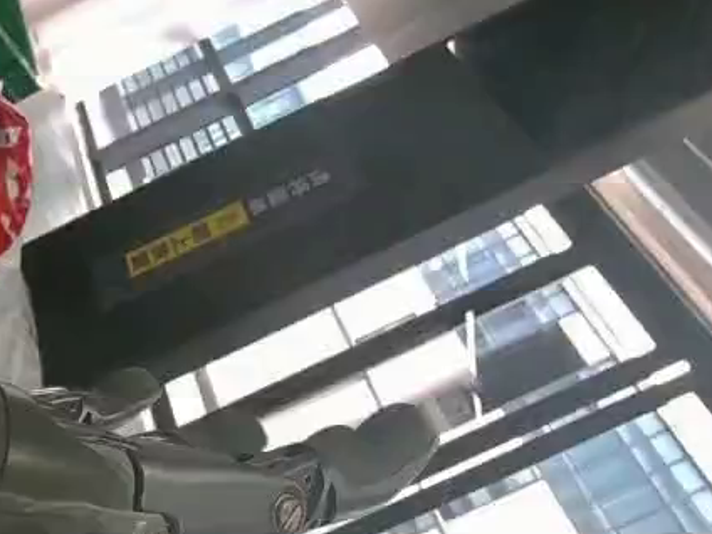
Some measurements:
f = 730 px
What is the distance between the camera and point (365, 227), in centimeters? That's 49.1 centimeters.
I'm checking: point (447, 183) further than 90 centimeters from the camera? nope
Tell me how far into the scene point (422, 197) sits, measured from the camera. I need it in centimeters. Roughly 49.7 centimeters from the viewpoint.
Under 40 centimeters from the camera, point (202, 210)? nope
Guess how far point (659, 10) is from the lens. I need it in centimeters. I'd estimate 53.7 centimeters.
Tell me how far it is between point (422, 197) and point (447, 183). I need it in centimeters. 1.9 centimeters or so.
